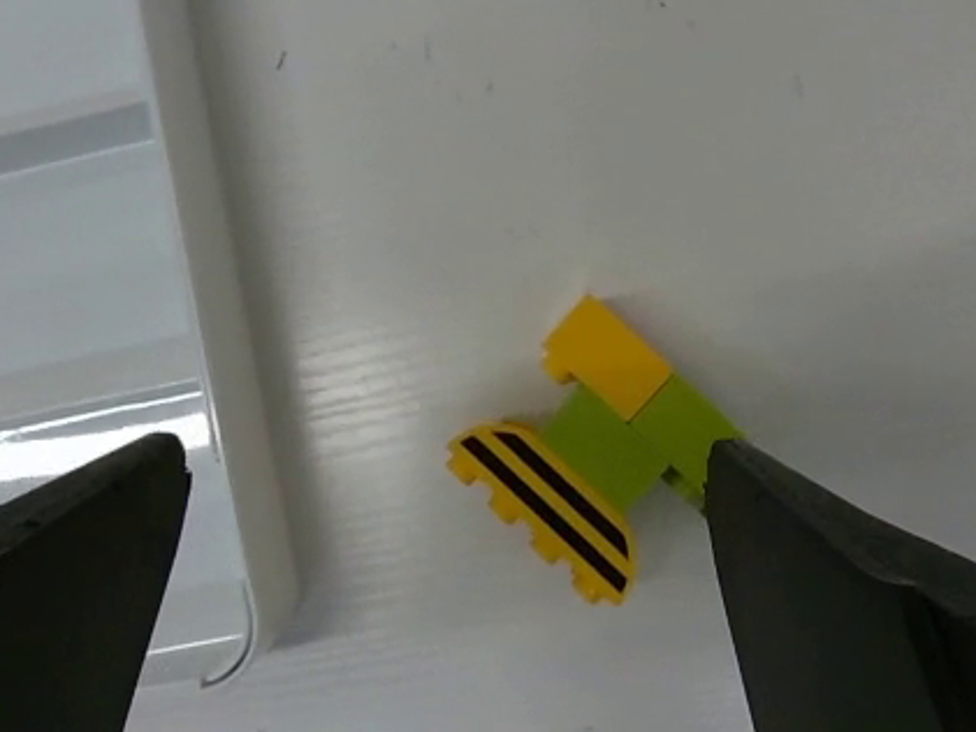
- the lime green brick seen at (x=620, y=464) actual length: 31 millimeters
- the lime green brick seen at (x=620, y=464) width across: 18 millimeters
- the lime green brick seen at (x=620, y=464) depth from viewpoint: 243 millimeters
